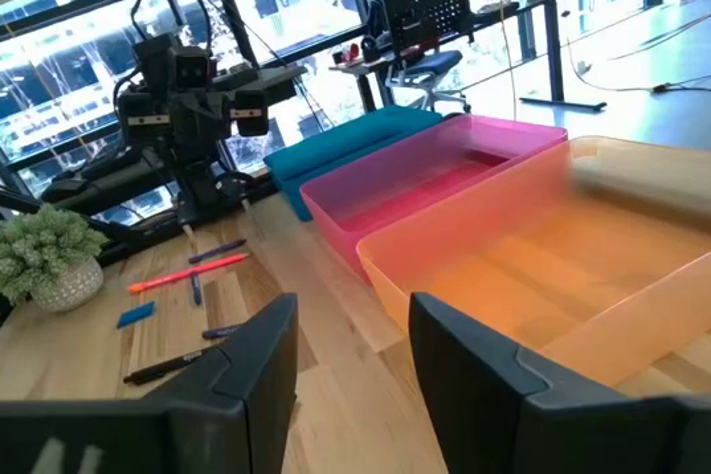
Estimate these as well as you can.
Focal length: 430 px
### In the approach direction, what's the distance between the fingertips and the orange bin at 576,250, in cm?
24.8 cm.

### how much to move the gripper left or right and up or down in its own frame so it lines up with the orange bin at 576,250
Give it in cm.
Right: 21.4 cm and down: 8.6 cm.

